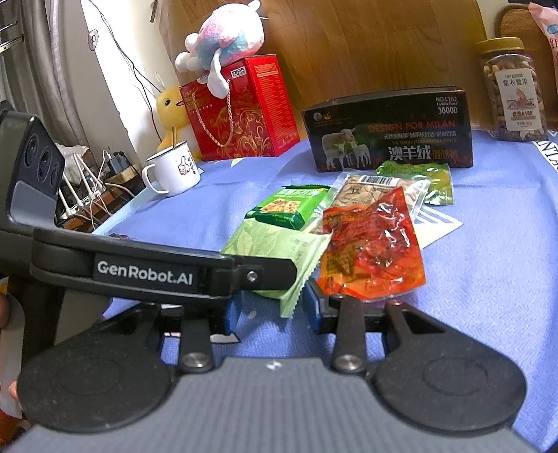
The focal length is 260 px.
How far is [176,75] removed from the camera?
0.633 meters

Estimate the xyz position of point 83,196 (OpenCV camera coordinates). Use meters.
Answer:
(-0.619, -0.090, 0.686)

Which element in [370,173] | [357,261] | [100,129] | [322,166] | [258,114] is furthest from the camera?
[100,129]

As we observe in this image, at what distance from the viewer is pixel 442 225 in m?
0.165

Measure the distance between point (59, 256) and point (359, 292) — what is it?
14.9 cm

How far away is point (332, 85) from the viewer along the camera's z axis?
1.497 ft

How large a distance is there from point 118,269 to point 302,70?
525 millimetres

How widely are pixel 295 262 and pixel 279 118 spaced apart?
0.390 m

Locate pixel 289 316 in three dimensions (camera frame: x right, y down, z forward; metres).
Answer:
(0.010, 0.054, 0.143)

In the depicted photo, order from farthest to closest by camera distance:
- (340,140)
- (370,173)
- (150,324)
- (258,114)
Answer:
(258,114)
(340,140)
(370,173)
(150,324)

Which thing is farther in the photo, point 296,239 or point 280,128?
point 280,128

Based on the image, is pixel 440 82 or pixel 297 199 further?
pixel 440 82

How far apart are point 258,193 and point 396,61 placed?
348 mm

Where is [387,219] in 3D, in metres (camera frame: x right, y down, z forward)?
(0.078, -0.003, 0.165)

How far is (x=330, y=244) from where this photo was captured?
177 mm

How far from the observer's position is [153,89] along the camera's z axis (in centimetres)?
70.8

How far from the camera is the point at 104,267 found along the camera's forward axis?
73 mm

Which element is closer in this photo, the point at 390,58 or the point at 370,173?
the point at 370,173

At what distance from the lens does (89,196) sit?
0.673 metres

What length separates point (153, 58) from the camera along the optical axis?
2.075 feet

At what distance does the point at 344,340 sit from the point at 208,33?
49.7 cm

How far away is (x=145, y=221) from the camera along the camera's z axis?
0.401 metres
